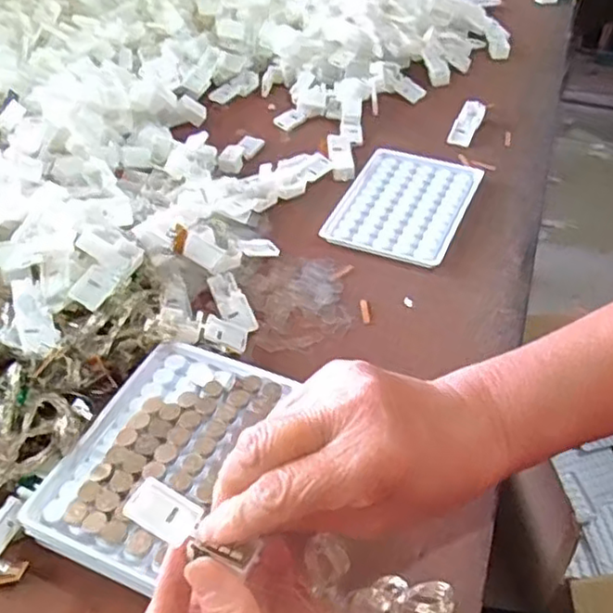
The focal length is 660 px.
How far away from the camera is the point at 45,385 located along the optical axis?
0.366m

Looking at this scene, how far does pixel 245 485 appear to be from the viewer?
0.248 m

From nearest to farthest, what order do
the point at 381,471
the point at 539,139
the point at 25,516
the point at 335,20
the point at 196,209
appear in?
the point at 381,471
the point at 25,516
the point at 196,209
the point at 539,139
the point at 335,20

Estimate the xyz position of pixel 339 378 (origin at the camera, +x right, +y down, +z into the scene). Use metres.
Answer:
(0.013, 0.029, 0.262)

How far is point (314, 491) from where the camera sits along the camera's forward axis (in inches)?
9.25

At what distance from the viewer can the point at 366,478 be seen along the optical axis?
23.5 centimetres

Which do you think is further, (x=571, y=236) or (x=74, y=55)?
(x=571, y=236)

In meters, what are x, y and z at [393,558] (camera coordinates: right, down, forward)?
(0.043, 0.125, 0.320)

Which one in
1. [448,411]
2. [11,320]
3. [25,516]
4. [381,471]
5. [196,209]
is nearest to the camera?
[381,471]

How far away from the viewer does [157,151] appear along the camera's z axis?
22.76 inches

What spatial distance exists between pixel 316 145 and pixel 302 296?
0.196m

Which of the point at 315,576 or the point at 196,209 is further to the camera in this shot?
the point at 196,209

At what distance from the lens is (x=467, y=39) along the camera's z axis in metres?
0.723

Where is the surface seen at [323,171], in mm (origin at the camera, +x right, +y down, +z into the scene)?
(14, -112, 559)

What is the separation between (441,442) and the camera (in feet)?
0.828

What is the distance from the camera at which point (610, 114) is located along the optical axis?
189.1cm

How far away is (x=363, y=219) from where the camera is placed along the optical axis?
51.5 cm

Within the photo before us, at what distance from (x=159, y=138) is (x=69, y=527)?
36.2 centimetres

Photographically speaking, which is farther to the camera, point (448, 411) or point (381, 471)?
point (448, 411)

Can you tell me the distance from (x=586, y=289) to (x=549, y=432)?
1.434m

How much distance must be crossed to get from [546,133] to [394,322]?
0.279m

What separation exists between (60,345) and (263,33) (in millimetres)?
436

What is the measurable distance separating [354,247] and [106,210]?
17.8 centimetres
